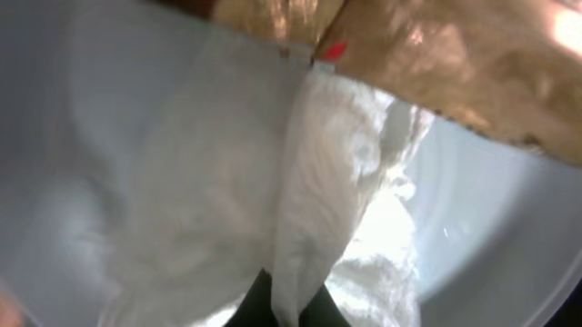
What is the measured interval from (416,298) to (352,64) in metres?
0.10

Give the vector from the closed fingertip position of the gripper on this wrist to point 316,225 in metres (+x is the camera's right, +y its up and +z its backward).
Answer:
(0.010, 0.014, -0.004)

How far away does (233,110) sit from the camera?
9.6cm

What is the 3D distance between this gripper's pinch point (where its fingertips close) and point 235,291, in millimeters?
27

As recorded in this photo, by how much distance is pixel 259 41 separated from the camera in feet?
0.29

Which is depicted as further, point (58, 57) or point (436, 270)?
point (436, 270)

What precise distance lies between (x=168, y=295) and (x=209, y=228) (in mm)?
31

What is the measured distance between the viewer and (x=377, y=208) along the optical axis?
0.11 meters

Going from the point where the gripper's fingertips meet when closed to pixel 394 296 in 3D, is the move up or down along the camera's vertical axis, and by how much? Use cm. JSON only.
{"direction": "down", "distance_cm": 1.8}

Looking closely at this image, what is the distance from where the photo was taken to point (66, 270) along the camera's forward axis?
0.321 feet

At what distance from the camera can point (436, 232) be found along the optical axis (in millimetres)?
114

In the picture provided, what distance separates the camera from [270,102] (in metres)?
0.10

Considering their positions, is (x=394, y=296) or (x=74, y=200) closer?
(x=74, y=200)

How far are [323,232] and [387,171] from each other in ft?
0.10

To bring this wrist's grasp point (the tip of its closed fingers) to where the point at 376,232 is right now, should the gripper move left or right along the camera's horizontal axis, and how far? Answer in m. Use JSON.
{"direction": "right", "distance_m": 0.033}

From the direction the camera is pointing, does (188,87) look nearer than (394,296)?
Yes

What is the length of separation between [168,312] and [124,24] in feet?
0.33

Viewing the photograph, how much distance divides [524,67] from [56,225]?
15.9 cm

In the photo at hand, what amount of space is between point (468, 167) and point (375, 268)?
51mm

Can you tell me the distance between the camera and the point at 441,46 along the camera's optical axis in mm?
93

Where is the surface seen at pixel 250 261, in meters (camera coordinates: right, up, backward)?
(-0.014, -0.036, -0.107)

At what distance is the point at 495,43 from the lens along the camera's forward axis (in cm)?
9.3

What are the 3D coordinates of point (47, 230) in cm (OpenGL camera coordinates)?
(-7.7, -2.2, -9.3)

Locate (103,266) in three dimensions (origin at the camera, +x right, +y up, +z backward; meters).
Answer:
(-0.065, -0.037, -0.103)

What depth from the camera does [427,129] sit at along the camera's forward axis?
0.10 m
